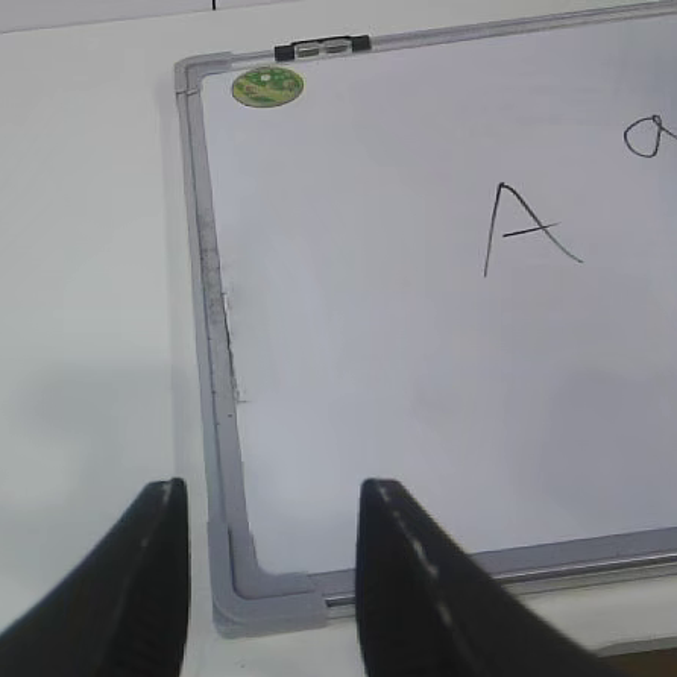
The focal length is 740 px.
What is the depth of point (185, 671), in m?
0.304
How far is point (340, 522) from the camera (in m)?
0.334
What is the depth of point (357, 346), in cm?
39.7
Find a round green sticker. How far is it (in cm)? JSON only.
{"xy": [269, 87], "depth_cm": 56.8}
